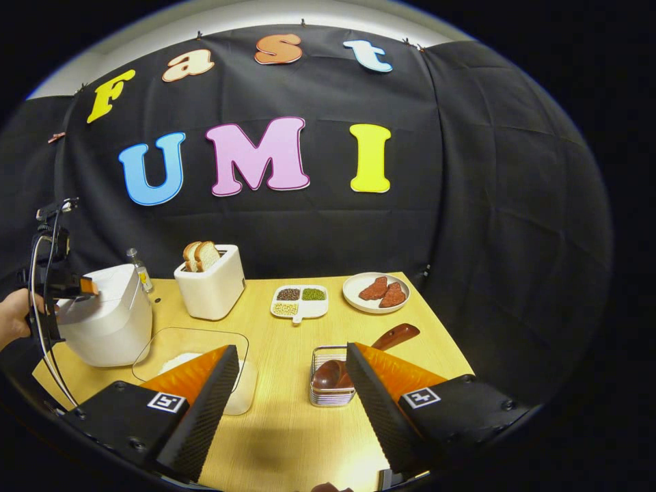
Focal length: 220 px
[request] Which one is less deep in the scene, the wooden spoon located at x=400, y=335 or the white toaster located at x=212, y=281?
[reply] The wooden spoon
[request] Which one is less deep in the scene, point x=159, y=181 or point x=331, y=321?
[reply] Point x=331, y=321
[request] Which one is less deep in the scene, point x=463, y=339 or point x=151, y=383?
[reply] Point x=151, y=383
[request] Which one is less deep in the scene, point x=424, y=195 or point x=160, y=243?
[reply] Point x=160, y=243
[request] What depth does the camera see point x=306, y=209 at?
[reply] Approx. 0.776 meters
[request] How far do you reckon point x=463, y=339 is from the wooden spoon located at x=400, y=335?
[reply] Approx. 0.823 meters
